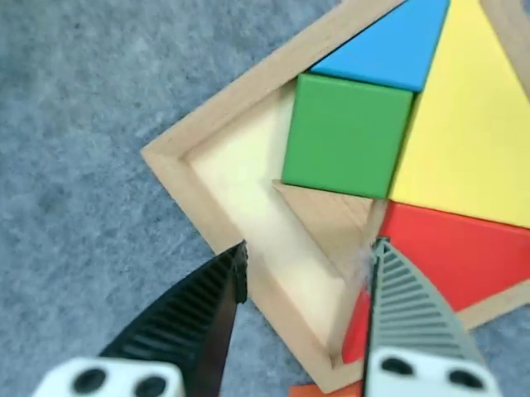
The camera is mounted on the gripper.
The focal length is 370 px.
Filling the blank in 'the big yellow triangle at column 464, row 165 is to the ___ of the green square', which word makes it false, left or right? left
From the camera's viewpoint, on which side of the big yellow triangle at column 464, row 165 is the green square not located: left or right? right
After rotating the image 180 degrees, would the tan triangle at column 343, row 222 be shown higher than the blue triangle at column 391, row 54? yes
If this photo were mirrored side-to-side, on which side of centre would the blue triangle at column 391, row 54 be: right or left? left
